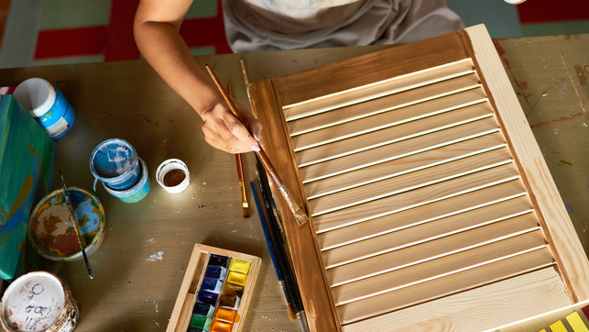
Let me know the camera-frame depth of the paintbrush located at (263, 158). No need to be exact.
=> The paintbrush located at (263, 158) sits about 740 mm away.
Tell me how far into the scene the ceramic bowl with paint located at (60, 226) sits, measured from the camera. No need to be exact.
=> 781 mm from the camera.
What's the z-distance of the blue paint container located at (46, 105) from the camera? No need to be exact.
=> Approximately 801 mm.
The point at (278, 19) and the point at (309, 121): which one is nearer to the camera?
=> The point at (309, 121).
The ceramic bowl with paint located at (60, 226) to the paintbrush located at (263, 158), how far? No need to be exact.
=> Estimated: 265 mm.
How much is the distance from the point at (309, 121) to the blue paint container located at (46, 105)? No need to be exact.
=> 326 mm
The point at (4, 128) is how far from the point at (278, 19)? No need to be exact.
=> approx 435 mm
